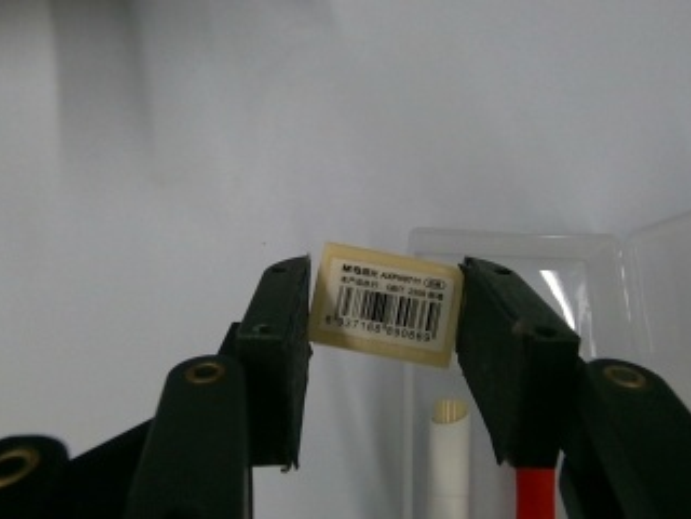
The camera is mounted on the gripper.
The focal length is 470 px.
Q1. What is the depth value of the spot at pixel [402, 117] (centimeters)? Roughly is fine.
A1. about 20 centimeters

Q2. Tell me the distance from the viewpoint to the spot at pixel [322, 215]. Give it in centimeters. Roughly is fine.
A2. about 19 centimeters

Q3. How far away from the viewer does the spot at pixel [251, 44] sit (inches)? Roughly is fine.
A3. about 9 inches

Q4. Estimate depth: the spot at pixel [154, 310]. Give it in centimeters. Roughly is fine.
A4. about 18 centimeters

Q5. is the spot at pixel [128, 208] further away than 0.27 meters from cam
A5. nope

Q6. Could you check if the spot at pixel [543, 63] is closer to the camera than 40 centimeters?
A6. yep

